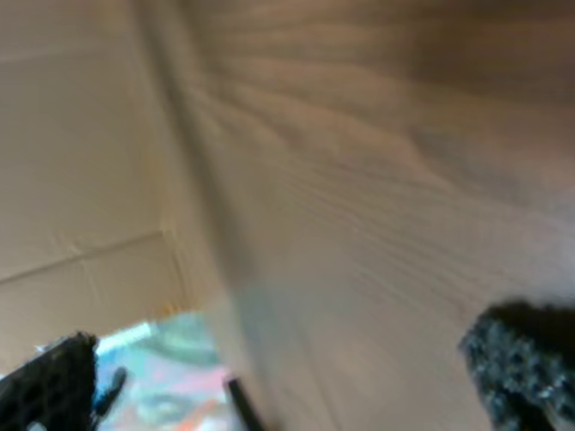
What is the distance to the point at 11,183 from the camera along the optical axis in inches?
27.31

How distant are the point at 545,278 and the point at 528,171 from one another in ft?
0.069

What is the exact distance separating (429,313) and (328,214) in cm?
5.1

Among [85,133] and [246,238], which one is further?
[85,133]

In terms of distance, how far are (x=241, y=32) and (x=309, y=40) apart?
58 millimetres

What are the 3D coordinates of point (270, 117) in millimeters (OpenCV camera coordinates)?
(-8, -42, 169)

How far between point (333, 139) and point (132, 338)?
888mm

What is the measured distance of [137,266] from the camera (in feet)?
2.742

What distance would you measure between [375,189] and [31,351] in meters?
0.927

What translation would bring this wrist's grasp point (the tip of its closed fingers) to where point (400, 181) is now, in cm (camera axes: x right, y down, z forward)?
(3.4, -4.4, 1.0)

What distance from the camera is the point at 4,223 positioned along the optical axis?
706 mm

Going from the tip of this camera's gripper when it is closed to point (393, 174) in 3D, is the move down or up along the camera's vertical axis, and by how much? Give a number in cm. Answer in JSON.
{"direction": "up", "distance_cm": 4.6}

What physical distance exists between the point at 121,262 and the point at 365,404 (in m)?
0.757

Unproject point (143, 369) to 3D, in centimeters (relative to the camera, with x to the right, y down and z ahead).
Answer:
(-35.1, 37.3, 92.9)

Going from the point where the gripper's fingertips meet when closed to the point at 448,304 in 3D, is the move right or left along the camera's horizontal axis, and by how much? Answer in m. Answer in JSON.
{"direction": "right", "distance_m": 0.046}

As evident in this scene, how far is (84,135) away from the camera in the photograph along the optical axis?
72.3cm

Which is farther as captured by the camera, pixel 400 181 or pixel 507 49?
pixel 400 181

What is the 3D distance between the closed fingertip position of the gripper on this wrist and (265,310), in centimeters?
18.6

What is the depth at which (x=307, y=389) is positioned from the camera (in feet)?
0.799

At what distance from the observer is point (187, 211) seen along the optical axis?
46.9 cm

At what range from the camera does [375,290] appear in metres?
0.134

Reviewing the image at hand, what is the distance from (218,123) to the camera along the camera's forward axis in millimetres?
242

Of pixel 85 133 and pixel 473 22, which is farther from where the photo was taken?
pixel 85 133

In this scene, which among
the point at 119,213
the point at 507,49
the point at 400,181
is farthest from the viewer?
the point at 119,213

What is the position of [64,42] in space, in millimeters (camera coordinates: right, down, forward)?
(-398, -308, 671)

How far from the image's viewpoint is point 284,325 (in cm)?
24.5

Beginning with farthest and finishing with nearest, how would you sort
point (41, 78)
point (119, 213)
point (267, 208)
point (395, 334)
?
point (119, 213) > point (41, 78) > point (267, 208) > point (395, 334)
